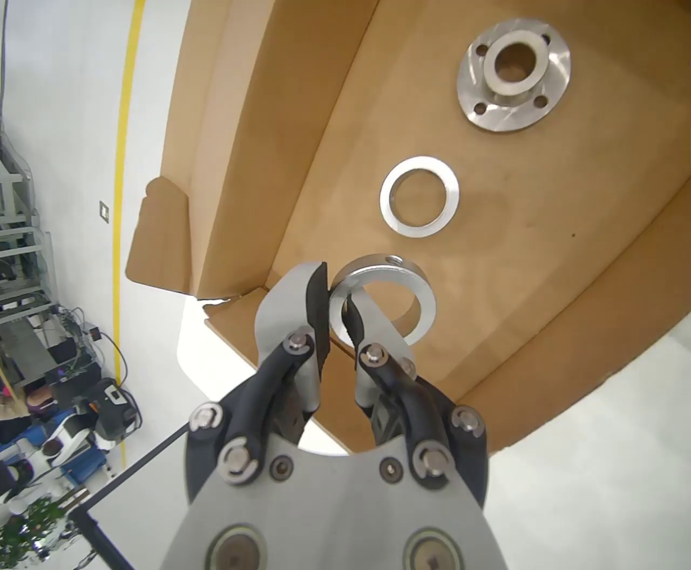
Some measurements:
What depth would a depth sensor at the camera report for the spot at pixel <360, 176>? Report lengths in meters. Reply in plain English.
The distance from the camera to the spot at pixel <360, 176> comes out to 0.188 m.

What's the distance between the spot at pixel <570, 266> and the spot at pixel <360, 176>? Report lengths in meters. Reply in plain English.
The spot at pixel <570, 266> and the spot at pixel <360, 176> are 0.145 m apart.

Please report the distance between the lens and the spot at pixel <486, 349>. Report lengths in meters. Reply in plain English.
The depth of the spot at pixel <486, 349> is 0.179 m.

